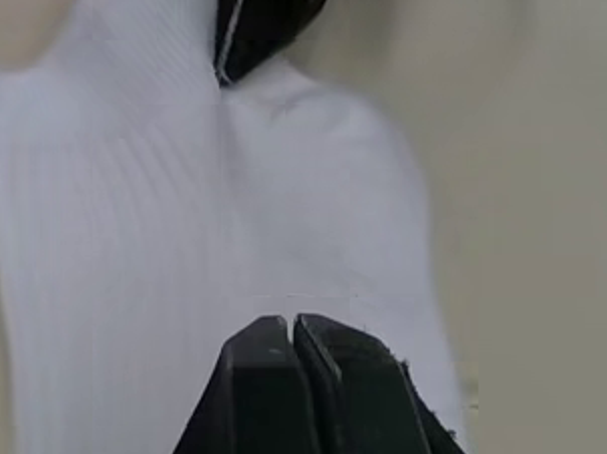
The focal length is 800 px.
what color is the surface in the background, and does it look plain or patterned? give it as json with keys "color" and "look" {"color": "beige", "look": "plain"}
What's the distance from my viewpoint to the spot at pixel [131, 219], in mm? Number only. 149
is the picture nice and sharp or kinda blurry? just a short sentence it's kinda blurry, with soft detail across most of the picture.
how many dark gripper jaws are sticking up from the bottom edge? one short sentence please there are two dark jaws side by side at the bottom edge.
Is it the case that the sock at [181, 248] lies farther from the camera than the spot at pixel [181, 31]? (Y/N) N
